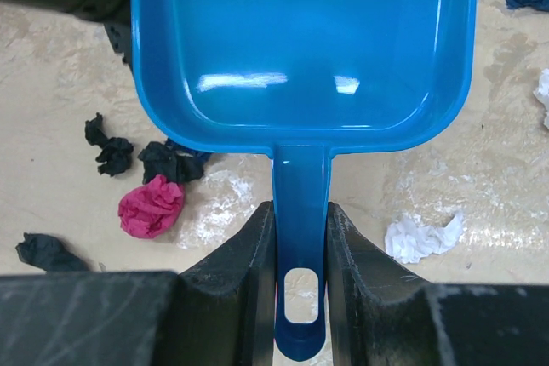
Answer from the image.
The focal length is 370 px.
Operator: Sorting items by how far they are from the camera, farthest first, does the blue plastic dustpan come after the pink wad?
Robot: yes
Operator: If every pixel's x is replaced by image width minus x, does the blue plastic dustpan then sit to the right or left of the pink wad?
Robot: left
Operator: Pushing the pink wad from its right side in the image, would it travel toward the middle or the edge of the photo?
Robot: the edge
Operator: Assuming they are the same real size, which would fill more of this camera's frame, the pink wad or the blue plastic dustpan?
Robot: the blue plastic dustpan
